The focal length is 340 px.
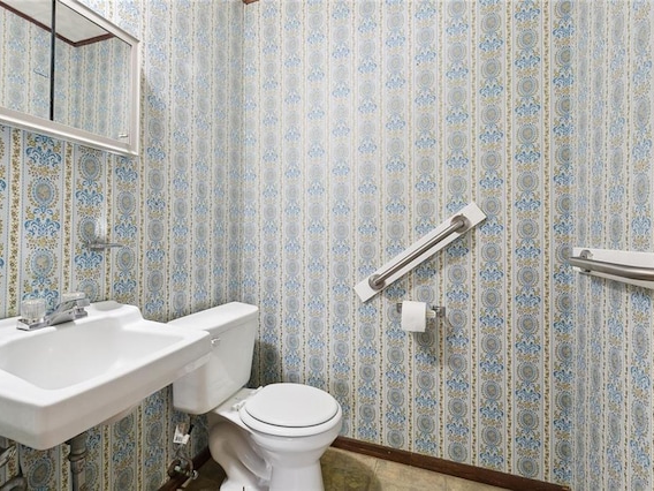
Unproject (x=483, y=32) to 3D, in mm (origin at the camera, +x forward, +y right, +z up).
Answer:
(1562, 686, 940)

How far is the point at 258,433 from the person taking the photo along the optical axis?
1215 millimetres

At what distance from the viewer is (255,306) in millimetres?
1805

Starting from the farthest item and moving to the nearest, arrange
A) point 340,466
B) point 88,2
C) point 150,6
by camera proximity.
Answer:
point 340,466 → point 150,6 → point 88,2

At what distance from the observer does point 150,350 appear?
1.00 m

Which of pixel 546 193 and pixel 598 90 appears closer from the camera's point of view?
pixel 598 90

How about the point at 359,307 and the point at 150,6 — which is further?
the point at 359,307

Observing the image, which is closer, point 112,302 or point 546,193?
point 112,302

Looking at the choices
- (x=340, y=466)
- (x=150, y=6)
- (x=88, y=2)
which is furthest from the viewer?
(x=340, y=466)

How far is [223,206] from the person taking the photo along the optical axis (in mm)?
1749

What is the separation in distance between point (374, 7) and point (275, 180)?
0.96 metres

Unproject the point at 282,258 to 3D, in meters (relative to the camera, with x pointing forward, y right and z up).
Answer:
(1.84, -0.24, -0.07)

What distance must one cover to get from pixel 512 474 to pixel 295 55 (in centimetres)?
223

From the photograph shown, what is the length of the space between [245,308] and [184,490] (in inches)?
31.1

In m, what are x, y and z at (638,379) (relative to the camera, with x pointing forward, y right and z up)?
(0.92, 0.79, -0.34)

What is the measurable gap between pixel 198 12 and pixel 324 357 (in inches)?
69.4

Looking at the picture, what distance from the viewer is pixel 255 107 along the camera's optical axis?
6.21 ft

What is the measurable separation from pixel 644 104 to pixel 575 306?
0.82 meters

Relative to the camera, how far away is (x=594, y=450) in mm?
1202

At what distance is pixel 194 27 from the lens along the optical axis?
5.03ft

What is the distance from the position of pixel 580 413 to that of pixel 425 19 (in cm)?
178

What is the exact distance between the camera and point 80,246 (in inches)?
42.5

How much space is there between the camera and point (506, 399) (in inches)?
60.5
